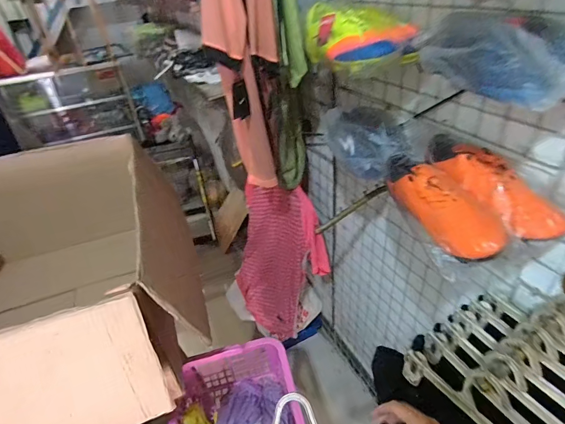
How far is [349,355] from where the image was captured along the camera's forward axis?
1.514 meters

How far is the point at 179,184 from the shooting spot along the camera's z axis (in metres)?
2.661

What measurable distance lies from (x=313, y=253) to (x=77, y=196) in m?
0.726

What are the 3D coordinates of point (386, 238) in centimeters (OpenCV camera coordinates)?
(29.8, 7.6, 98.3)

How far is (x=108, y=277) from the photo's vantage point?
962 mm

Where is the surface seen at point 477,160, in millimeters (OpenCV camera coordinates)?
(313, -83, 552)

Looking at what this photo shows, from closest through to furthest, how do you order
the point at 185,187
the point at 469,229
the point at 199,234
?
the point at 469,229 → the point at 199,234 → the point at 185,187

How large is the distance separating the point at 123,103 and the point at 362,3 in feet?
7.502

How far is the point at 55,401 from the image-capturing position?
1.784ft

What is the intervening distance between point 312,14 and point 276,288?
1.025 m

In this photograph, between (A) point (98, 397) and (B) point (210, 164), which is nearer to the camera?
(A) point (98, 397)

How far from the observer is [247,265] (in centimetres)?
154.3

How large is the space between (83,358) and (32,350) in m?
0.069

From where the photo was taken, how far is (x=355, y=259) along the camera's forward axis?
3.957ft

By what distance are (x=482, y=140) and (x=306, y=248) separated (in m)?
0.710

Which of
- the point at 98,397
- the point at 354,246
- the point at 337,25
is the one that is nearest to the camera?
the point at 98,397

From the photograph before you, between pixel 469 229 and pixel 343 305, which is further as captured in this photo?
pixel 343 305

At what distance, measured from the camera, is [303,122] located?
1151 millimetres

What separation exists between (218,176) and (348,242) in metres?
1.721

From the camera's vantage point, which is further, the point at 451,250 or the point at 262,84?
the point at 262,84

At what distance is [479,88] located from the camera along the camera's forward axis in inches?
17.05

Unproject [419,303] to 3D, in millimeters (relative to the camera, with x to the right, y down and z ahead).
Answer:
(376, 250, 943)

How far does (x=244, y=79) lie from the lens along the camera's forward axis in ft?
2.602
